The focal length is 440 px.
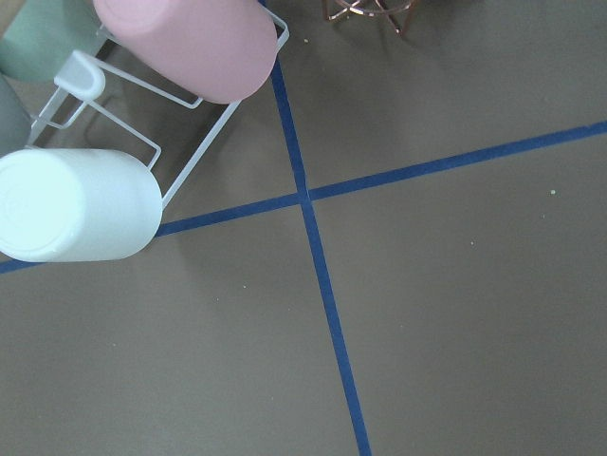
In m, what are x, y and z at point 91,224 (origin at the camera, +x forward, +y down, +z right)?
(0.225, -0.003, -0.108)

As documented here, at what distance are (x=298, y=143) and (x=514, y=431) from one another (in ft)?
0.973

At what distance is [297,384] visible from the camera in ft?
1.224

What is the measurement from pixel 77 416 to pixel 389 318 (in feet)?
0.938

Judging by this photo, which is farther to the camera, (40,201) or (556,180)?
(556,180)

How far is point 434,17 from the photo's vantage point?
35.5cm

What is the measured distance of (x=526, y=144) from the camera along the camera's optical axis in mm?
353

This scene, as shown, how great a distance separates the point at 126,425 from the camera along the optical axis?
384 mm

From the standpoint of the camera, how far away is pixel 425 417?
0.367 m

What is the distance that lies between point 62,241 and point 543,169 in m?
0.344

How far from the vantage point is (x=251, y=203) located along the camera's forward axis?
1.216ft

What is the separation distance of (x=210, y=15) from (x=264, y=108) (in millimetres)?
137

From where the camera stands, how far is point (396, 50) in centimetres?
35.8

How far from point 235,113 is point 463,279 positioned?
0.233 m

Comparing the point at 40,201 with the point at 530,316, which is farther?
the point at 530,316

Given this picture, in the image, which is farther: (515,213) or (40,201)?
(515,213)

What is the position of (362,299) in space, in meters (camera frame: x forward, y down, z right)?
(0.367, 0.057, 0.049)

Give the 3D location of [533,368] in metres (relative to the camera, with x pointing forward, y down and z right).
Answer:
(0.359, 0.112, 0.187)

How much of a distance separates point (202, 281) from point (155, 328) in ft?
0.191

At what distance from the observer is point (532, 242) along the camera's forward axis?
1.166ft

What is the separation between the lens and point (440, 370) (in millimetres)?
364
